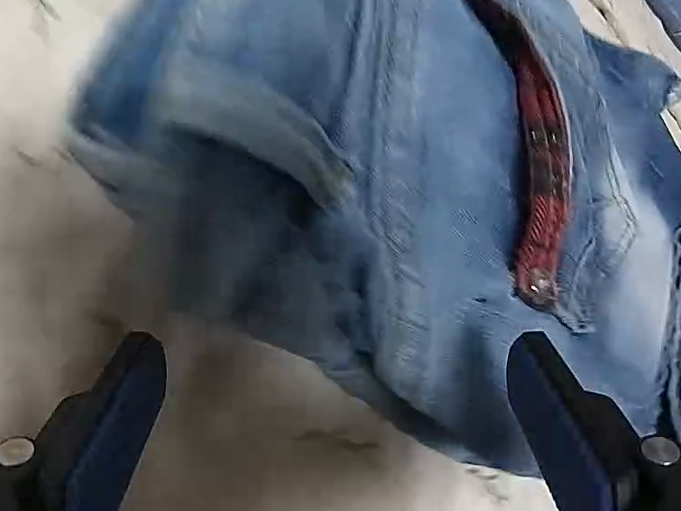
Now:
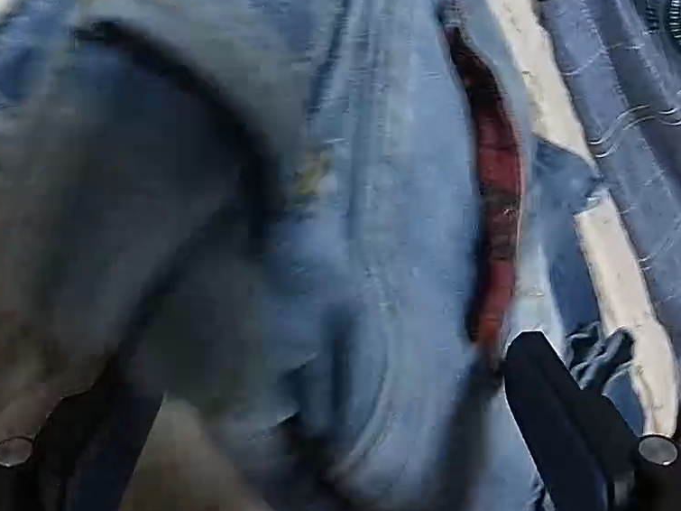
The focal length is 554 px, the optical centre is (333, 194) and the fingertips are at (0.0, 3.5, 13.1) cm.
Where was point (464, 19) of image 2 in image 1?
out of view
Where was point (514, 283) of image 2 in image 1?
[570, 205]
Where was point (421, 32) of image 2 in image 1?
[435, 5]
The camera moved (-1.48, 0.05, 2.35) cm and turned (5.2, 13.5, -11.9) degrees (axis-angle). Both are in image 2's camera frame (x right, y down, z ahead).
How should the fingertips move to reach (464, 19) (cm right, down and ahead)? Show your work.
In image 1: out of view, so can't triangulate
Depth by eye ≈ 15.3 cm
Right of the camera ≈ 3.8 cm
Down from the camera ≈ -5.1 cm
From the fingertips = (right, down, depth) - fingertips = (3.8, -5.1, 15.3) - (0.0, 3.5, 13.1) = (3.8, -8.6, 2.2) cm
Between the fingers? no
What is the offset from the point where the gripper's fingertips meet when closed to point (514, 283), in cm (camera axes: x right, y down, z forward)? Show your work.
In image 1: (570, 205)
Lens distortion: too large to triangulate
Depth by eye ≈ 13.7 cm
Right of the camera ≈ 4.7 cm
Down from the camera ≈ 2.3 cm
From the fingertips = (right, down, depth) - fingertips = (4.7, 2.3, 13.7) - (0.0, 3.5, 13.1) = (4.7, -1.2, 0.6) cm
Between the fingers? maybe
